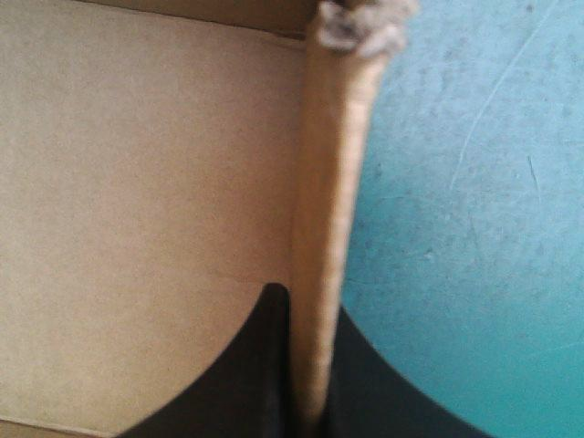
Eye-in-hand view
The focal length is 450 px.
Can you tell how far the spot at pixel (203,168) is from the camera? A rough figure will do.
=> 167 millimetres.
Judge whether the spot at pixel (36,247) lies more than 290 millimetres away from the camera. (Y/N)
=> N.
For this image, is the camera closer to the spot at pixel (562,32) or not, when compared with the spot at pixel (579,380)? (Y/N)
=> Y.
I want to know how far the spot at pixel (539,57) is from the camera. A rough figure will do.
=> 156 millimetres.
